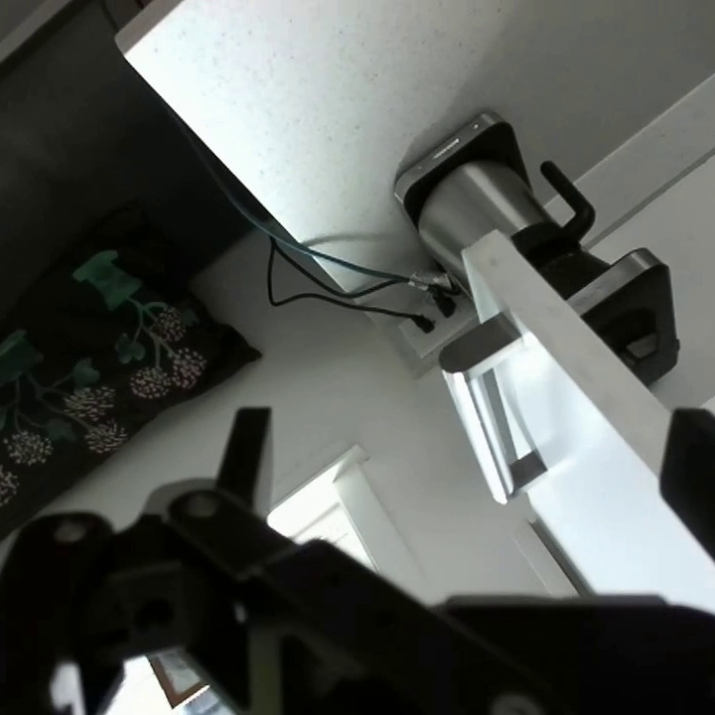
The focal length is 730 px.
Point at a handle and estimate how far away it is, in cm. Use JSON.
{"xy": [577, 226], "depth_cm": 90.1}
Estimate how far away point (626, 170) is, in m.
1.147
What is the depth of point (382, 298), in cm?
111.0
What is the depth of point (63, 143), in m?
1.119
